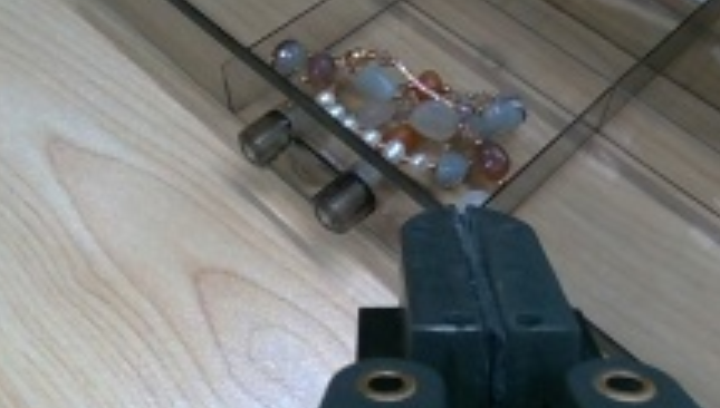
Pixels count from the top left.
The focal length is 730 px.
**Judging from the image, how far is the two-knob handle at (x=306, y=168) from the spot at pixel (x=527, y=148)? A rough figure will do. Tell me briefly.**
It comes to 60 mm.

**Quick one: depth of the spot at pixel (x=477, y=362)? A rough figure will do. Tell me briefly.**
The camera is 74 mm from the spot at pixel (x=477, y=362).

**So how far is the spot at pixel (x=118, y=65) from the spot at pixel (x=242, y=295)? A rough figure will do. Tell me briefly.**
Just about 81 mm.

**Distance of the two-knob handle at (x=306, y=168) from the lens? A rough figure will do. Tell me briefly.**
Approximately 173 mm.

**How far into the scene is the spot at pixel (x=272, y=292), counting from the camera? A rough figure will do. Tell me briefly.**
The camera is 164 mm from the spot at pixel (x=272, y=292).

**Distance of the spot at pixel (x=477, y=362) relative to the spot at pixel (x=360, y=35)? A rough figure will do. Tell me briefly.**
I'd say 155 mm.

